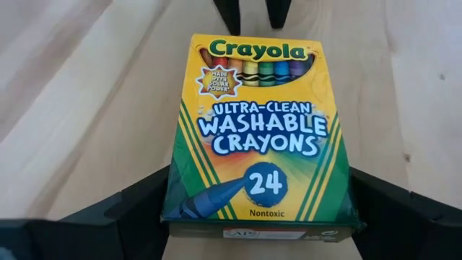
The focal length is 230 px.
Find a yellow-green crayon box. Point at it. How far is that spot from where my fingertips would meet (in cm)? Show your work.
Where the fingertips would meet: pixel (254, 170), depth ≈ 10.9 cm
Yellow-green crayon box: pixel (258, 179), depth ≈ 8.4 cm
Ahead = object depth − fingertip depth = 8.4 − 10.9 = -2.5 cm
Right of the fingertips ≈ -0.1 cm
Down from the fingertips ≈ -0.1 cm
Distance = √(ahead² + right² + down²) = √((-2.5)² + (-0.1)² + (-0.1)²) = 2.5 cm
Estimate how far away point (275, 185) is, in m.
0.08
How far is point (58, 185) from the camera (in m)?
0.11
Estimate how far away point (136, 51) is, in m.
0.15
